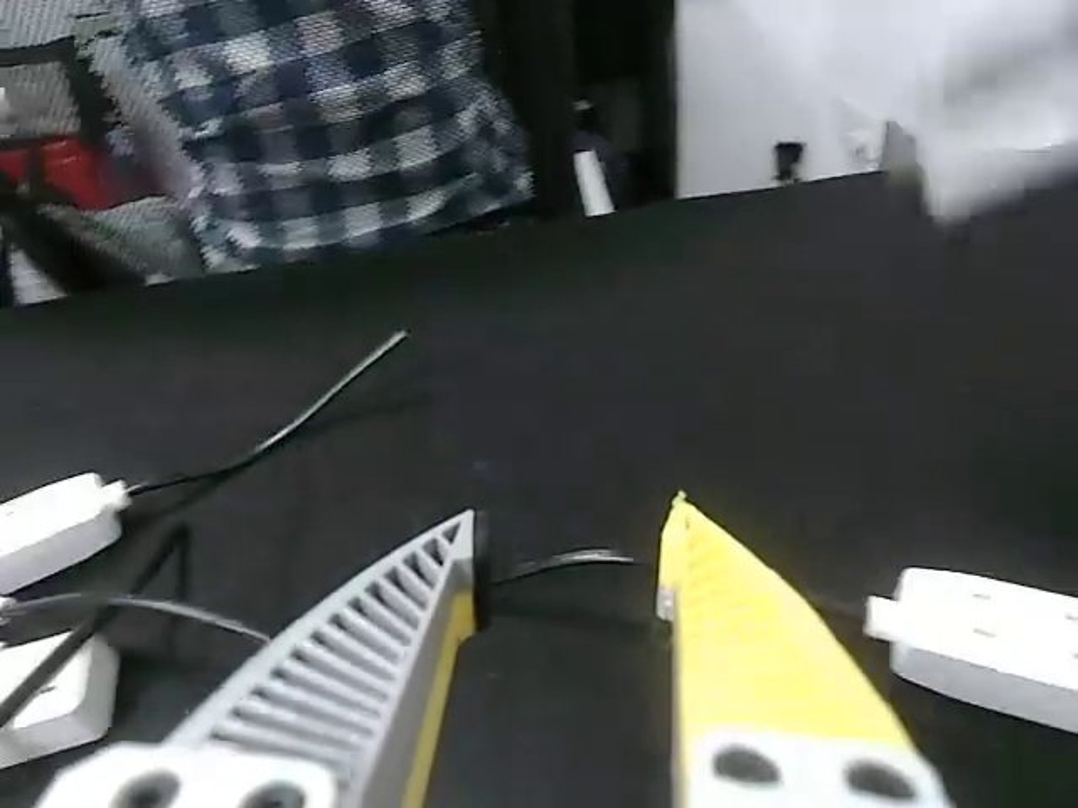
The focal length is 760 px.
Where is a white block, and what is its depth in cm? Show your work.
Position in the image: (984, 630)
Endpoints: (964, 700), (991, 579)
Span in pixels = sqrt((991 - 964)^2 + (700 - 579)^2) = 124 px
Real span ≈ 3.3 cm
Distance from the camera = focal length * real span / span in pixels = 760 * 3.3 / 124 = 20.2 cm
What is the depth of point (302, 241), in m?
0.568
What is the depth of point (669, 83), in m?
1.499
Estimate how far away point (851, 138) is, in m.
1.437
